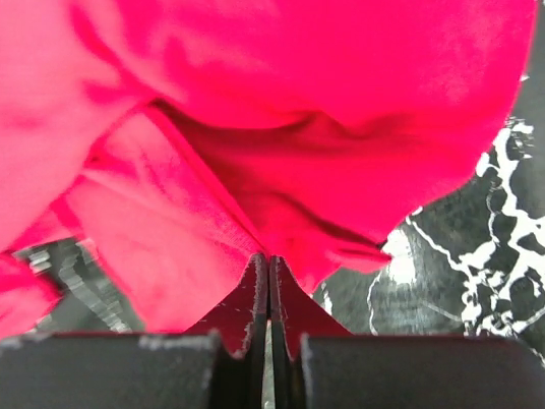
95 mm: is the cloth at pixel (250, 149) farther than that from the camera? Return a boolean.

True

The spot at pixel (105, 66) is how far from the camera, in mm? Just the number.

194

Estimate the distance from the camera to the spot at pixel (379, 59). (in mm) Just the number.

182

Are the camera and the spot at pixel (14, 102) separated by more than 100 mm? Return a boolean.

True

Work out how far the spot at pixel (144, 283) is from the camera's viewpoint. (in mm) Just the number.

237

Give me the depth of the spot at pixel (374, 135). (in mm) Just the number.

194

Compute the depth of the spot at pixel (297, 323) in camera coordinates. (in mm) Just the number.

85

